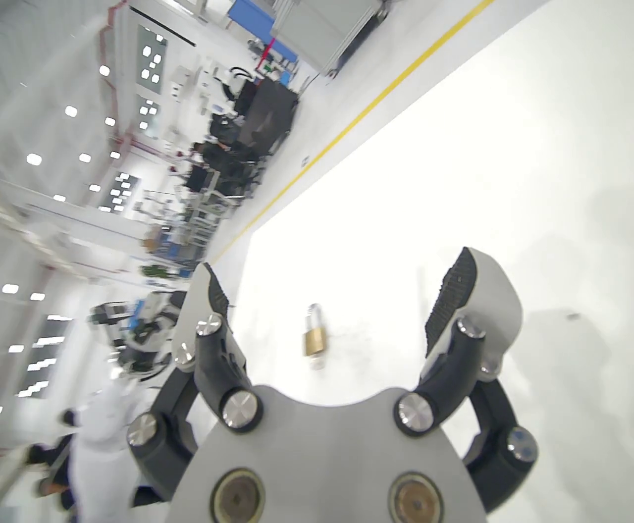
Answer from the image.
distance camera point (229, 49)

4.761 m

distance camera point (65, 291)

4.450 m

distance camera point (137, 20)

4.012 m

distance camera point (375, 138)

0.380 m

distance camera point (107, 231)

4.210 m

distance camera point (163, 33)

4.282 m

